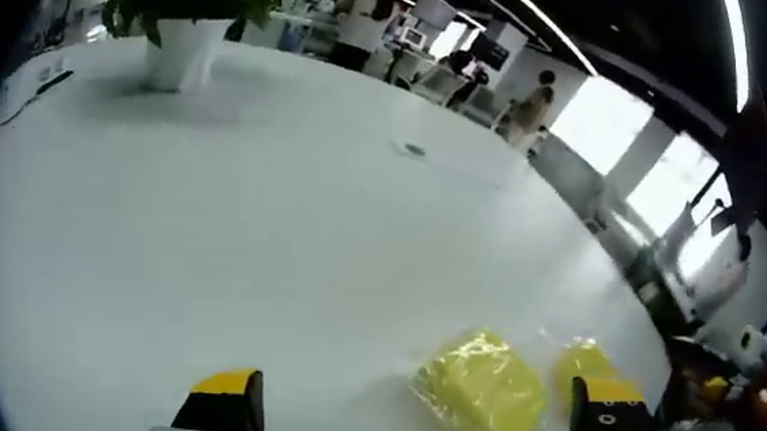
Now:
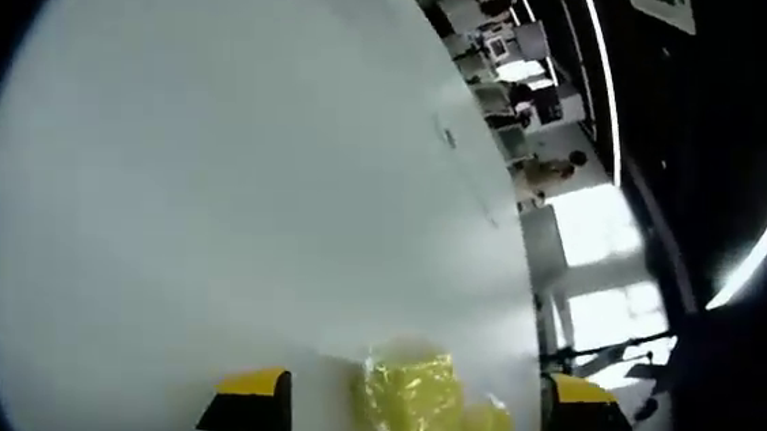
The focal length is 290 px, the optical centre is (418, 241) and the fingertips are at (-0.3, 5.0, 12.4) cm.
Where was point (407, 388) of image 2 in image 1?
[452, 371]
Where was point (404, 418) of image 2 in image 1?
[463, 397]
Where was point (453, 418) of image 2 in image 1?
[520, 376]
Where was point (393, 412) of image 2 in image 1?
[450, 397]
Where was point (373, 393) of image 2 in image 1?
[417, 388]
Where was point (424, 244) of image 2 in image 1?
[438, 249]
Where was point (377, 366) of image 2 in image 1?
[420, 365]
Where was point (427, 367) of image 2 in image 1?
[468, 346]
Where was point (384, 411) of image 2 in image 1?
[443, 399]
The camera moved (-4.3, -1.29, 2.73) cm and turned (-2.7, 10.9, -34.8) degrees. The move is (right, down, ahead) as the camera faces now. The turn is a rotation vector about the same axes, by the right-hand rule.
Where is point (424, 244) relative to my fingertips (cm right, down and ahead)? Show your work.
Match in image 1: (438, 249)
Lens distortion: small
With the camera's turn undone = (438, 249) rotated by (2.7, -10.9, 34.8) degrees = (382, 230)
Parallax in x = 382 - 424 = -42 px
Pixels from centre = 382 - 418 = -36 px
Depth = (focal length · move right - pixels from centre · move ahead) / parallax = (290 · (-4.3) - (-36) · 2.73) / (-42) = (-1247 - (-98.28)) / (-42) = -1148.72 / (-42) = 27.4 cm
Right of the camera = (x - centre x) · depth / focal length = (424 - 418) · 27.4 / 290 = 0.6 cm
Down from the camera = (y - centre y) · depth / focal length = (244 - 241) · 27.4 / 290 = 0.3 cm
From the fingertips = (right, down, depth) - fingertips = (0.6, 0.3, 27.4) - (-0.3, 5.0, 12.4) = (0.9, -4.7, 15.0) cm
Would closing now pinch that exact spot? no
